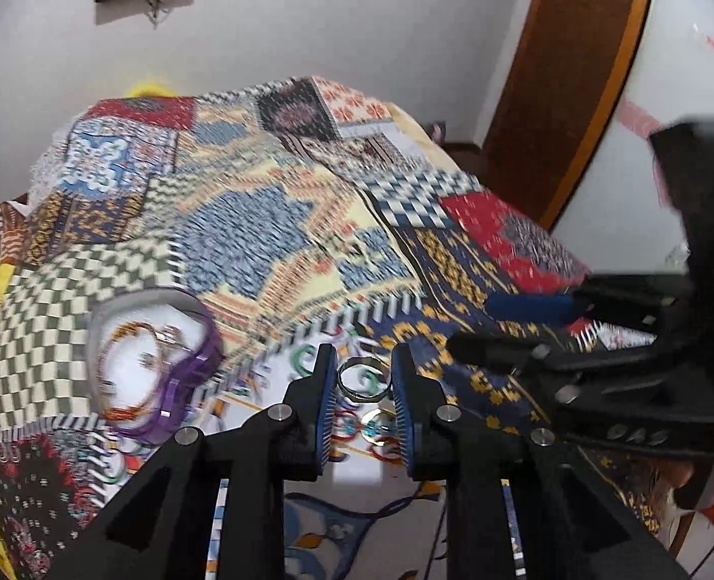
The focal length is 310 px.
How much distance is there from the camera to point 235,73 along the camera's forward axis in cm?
99.9

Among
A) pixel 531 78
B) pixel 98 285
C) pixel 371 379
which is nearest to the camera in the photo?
pixel 371 379

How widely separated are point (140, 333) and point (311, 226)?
15.3 centimetres

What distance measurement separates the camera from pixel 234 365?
179 mm

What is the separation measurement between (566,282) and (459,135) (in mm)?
2042

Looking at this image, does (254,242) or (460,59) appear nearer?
(254,242)

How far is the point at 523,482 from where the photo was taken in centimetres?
5.9

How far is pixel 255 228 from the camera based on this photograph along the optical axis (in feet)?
0.807

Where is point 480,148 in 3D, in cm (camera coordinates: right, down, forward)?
(90.4, -103.2, 198.2)

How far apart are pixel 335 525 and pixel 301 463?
7.1 centimetres

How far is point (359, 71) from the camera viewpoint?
4.104ft

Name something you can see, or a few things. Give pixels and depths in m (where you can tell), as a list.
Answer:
- patterned bedspread (263, 233): 0.245 m
- purple heart-shaped box (155, 355): 0.156 m
- wooden door (567, 77): 1.159 m
- thin metal bangle (362, 379)

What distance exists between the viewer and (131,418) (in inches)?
5.23

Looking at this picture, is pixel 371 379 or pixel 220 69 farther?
pixel 220 69

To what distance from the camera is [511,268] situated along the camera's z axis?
258 mm

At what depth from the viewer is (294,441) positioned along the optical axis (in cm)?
7.4

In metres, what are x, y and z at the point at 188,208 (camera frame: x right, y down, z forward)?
(-0.171, -0.080, 0.273)

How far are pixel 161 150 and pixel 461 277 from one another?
484 mm
